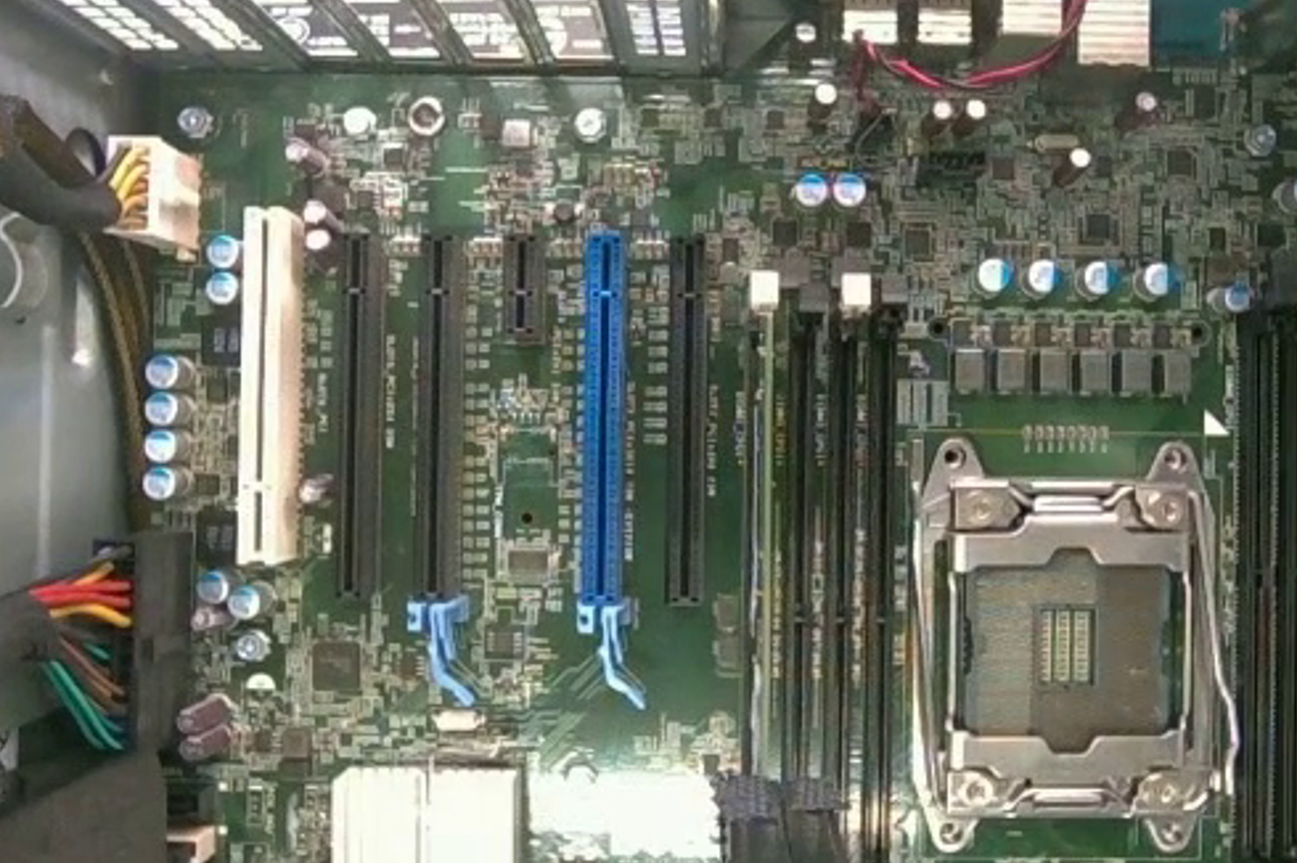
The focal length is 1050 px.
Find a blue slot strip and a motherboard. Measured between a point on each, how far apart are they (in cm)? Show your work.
Blue slot strip: at (602, 610), depth ≈ 25.5 cm
Motherboard: at (925, 451), depth ≈ 26.5 cm
Gap across the image ≈ 9.0 cm
Depth gap = 26.5 - 25.5 = 1.0 cm
Total distance = √(gap across the image² + depth gap²) = √(9.0² + 1.0²) = 9.1 cm
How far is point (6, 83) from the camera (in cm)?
22.1
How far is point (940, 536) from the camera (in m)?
0.263
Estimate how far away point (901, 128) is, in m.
0.267
